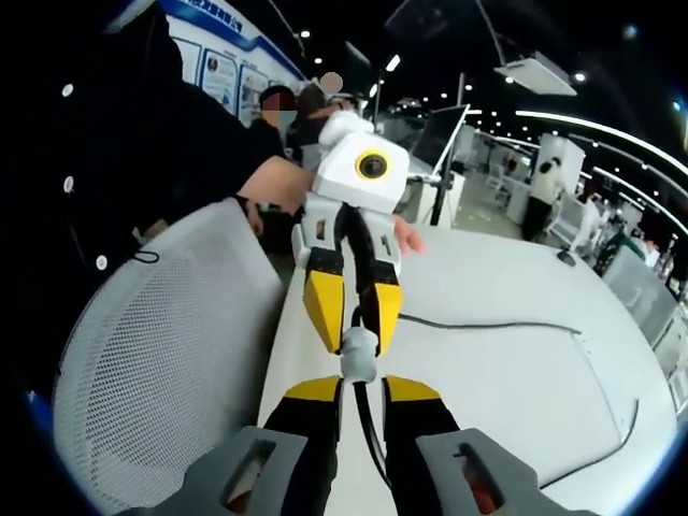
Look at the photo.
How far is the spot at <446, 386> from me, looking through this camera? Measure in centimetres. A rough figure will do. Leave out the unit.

24

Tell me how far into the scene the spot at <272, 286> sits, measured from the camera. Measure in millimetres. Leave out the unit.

368

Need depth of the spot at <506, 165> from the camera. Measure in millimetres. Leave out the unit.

3771

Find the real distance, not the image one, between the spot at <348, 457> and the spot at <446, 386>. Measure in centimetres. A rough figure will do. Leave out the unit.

15

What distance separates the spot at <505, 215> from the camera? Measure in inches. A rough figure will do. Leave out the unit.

132

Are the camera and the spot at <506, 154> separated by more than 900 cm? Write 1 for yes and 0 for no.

0

